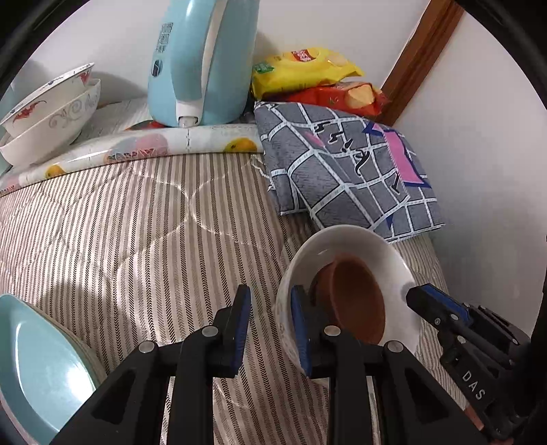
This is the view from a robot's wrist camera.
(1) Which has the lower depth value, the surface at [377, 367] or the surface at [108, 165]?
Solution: the surface at [377, 367]
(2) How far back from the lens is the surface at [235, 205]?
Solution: 20.1cm
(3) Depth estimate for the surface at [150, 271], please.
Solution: 15.0cm
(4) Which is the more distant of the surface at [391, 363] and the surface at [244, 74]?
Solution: the surface at [244, 74]
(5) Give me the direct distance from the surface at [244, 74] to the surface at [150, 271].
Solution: 24.6cm
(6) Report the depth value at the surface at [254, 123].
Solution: 23.6cm
